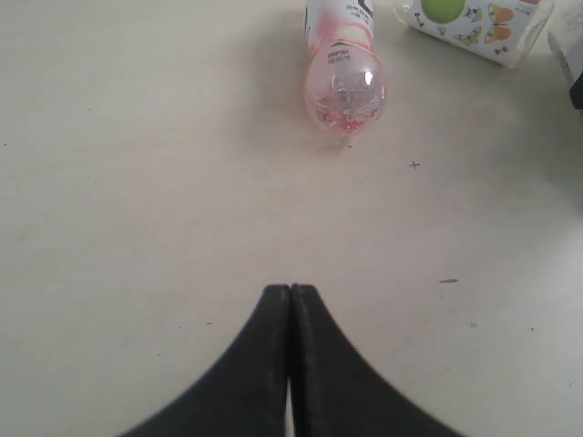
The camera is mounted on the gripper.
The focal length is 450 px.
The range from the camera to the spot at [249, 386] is 2.8 in.
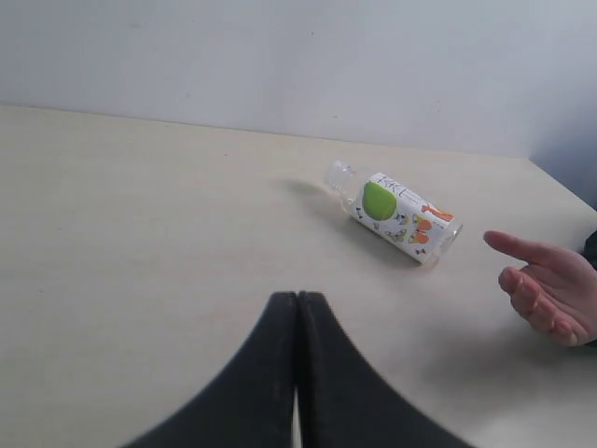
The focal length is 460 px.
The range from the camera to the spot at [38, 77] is 21.7 in.
